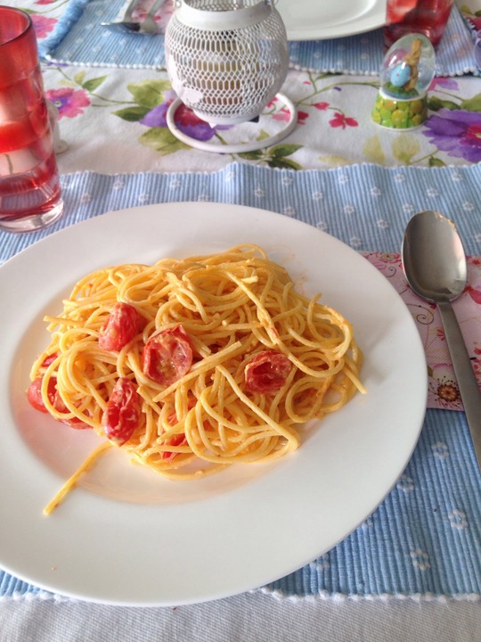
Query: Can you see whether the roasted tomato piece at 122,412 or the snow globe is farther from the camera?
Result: the snow globe
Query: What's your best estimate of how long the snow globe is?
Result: ~67 mm
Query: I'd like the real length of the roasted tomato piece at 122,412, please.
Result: ~32 mm
